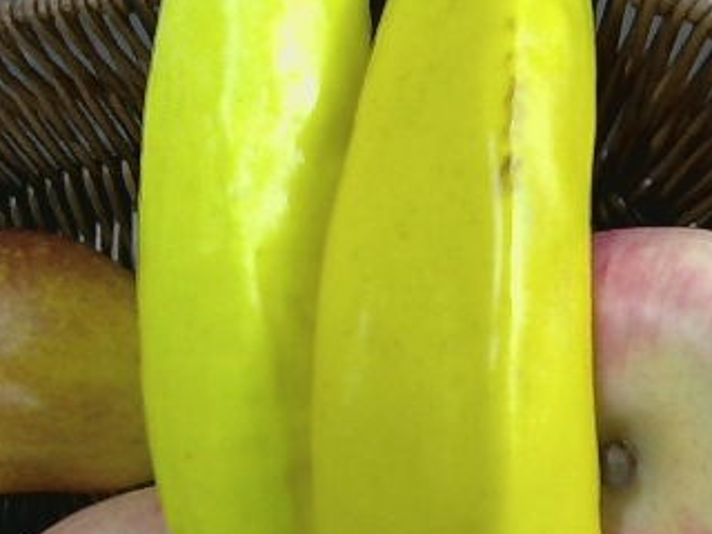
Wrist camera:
Guess how far pixel (x=94, y=279) is from the lens. -> Approximately 249 mm
If I'm looking through this camera, how far away is pixel (x=203, y=457)? -> Approximately 168 mm
the depth at pixel (x=270, y=432)? -> Approximately 166 mm
Guess how far pixel (x=63, y=305) is from the lens. -> Approximately 240 mm
From the camera, how far is pixel (x=561, y=472)? -> Approximately 149 mm
